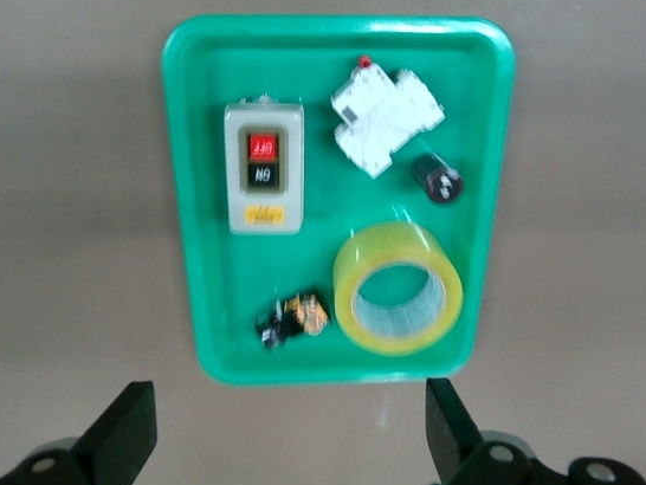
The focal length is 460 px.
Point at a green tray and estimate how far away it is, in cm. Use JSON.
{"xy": [194, 222], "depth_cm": 38.3}
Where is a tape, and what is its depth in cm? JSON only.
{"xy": [400, 302], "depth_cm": 45.2}
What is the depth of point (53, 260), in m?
0.415
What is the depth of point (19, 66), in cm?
35.3
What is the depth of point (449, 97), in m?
0.377
